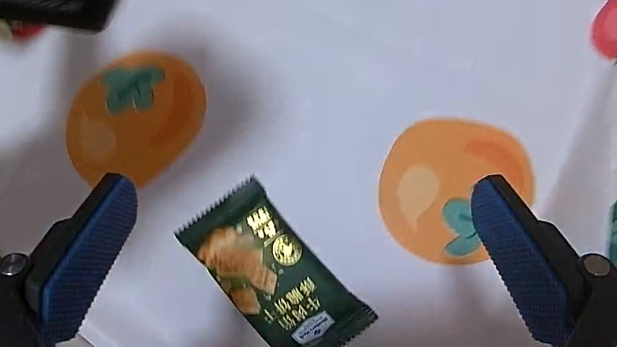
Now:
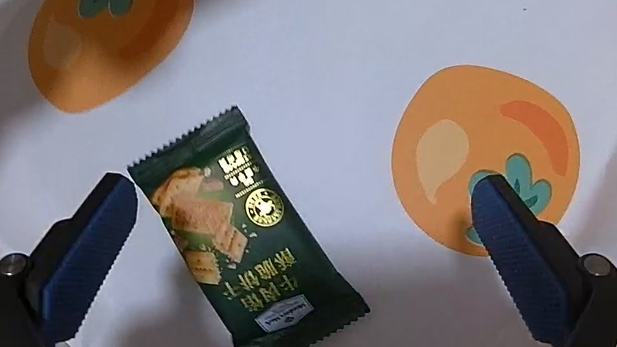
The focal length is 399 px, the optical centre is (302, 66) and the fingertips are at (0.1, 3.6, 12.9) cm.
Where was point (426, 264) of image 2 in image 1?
[416, 278]
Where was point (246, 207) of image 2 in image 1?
[272, 252]
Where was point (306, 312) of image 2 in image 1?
[329, 325]
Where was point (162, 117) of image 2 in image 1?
[196, 191]
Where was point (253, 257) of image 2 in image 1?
[283, 288]
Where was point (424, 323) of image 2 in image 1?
[423, 322]
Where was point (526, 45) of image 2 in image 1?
[479, 93]
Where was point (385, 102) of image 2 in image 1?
[369, 158]
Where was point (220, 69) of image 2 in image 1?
[236, 147]
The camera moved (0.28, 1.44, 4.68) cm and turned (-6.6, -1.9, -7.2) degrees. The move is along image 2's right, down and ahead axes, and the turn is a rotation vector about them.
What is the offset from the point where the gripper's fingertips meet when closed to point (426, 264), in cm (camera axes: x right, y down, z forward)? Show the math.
Match in image 1: (416, 278)
Lens distortion: too large to triangulate
Depth ≈ 13.4 cm
Right of the camera ≈ 4.8 cm
Down from the camera ≈ 7.6 cm
Offset = (right, down, depth) - fingertips = (4.8, 7.6, 13.4) - (0.1, 3.6, 12.9) = (4.7, 4.0, 0.5) cm
Would the fingertips close on that exact spot? no
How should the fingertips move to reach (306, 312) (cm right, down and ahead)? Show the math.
Match in image 1: (329, 325)
Lens distortion: too large to triangulate
Depth ≈ 12.6 cm
Right of the camera ≈ 0.2 cm
Down from the camera ≈ 9.0 cm
Offset = (right, down, depth) - fingertips = (0.2, 9.0, 12.6) - (0.1, 3.6, 12.9) = (0.1, 5.4, -0.3) cm
Would the fingertips close on that exact spot? no
